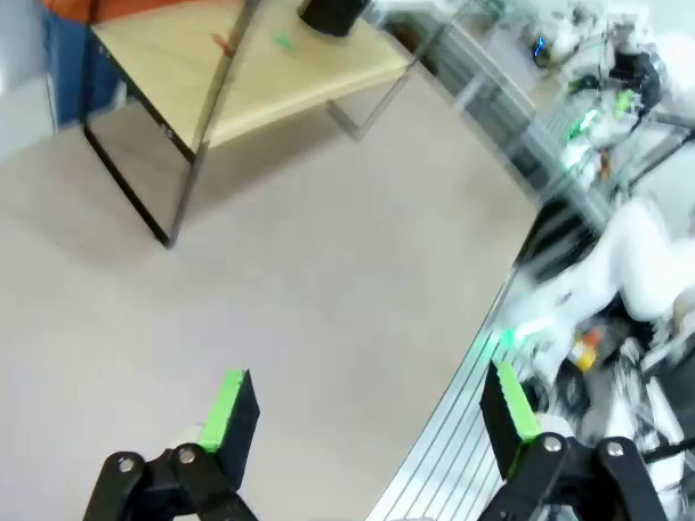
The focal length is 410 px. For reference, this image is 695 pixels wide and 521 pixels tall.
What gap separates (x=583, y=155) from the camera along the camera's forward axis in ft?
5.656

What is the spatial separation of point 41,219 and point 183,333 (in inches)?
8.23

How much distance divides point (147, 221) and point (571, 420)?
1048 mm

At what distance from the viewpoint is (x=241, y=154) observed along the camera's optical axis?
0.558 metres

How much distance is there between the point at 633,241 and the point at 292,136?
666 mm

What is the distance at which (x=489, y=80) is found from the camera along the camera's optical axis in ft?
5.489

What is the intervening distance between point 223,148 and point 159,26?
0.685ft

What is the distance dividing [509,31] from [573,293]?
77.53 inches

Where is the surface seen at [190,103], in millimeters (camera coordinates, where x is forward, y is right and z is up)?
(340, -144, 143)

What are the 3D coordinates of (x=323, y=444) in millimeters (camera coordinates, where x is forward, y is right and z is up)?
(432, -27, -205)

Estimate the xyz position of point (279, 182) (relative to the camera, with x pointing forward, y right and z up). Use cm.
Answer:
(57.2, -9.7, 10.9)

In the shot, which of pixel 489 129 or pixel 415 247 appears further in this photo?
pixel 489 129

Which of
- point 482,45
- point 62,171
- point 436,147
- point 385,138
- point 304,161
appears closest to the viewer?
point 62,171

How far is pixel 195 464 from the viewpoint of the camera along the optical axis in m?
0.088

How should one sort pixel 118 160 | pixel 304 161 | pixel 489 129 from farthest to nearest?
pixel 489 129 > pixel 304 161 > pixel 118 160

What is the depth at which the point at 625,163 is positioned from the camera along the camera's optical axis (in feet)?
7.059

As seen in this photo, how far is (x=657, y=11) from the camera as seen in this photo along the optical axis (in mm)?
1978

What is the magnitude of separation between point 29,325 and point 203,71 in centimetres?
30.8

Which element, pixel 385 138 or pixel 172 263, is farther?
pixel 385 138

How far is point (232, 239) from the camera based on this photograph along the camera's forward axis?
0.492 meters

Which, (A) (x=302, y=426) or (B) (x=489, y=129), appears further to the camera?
(B) (x=489, y=129)

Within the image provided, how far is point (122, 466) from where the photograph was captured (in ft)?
0.277

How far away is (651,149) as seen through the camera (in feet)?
6.341
